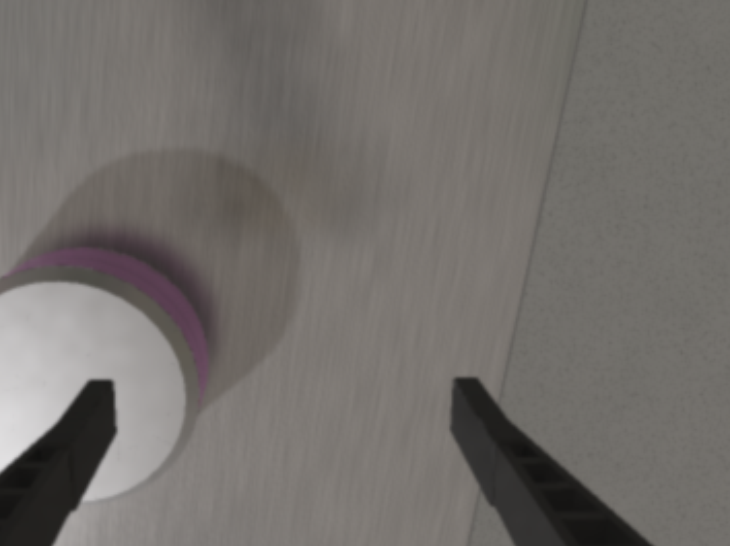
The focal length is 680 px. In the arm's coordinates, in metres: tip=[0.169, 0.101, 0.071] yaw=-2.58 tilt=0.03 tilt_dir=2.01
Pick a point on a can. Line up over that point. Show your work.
Can: at (64, 345)
Spot straight below the gripper: (286, 276)
Offset right in the image: about -0.070 m
Offset up in the image: about -0.013 m
Image right, in the arm's axes = (cos(yaw), sin(yaw)) = (cos(-2.58), sin(-2.58)) = (-0.846, -0.533)
Image up, in the arm's axes = (-sin(yaw), cos(yaw)) = (0.533, -0.846)
Move = offset right * image right + offset up * image up = -0.070 * (-0.846, -0.533) + (-0.013) * (0.533, -0.846) = (0.052, 0.048) m
Goal = tip + move = (0.169, 0.101) + (0.052, 0.048) = (0.221, 0.149) m
Length of the move = sqrt(0.052^2 + 0.048^2) = 0.071 m
Already lined up (within 0.02 m)? 0.071 >= 0.02, so no
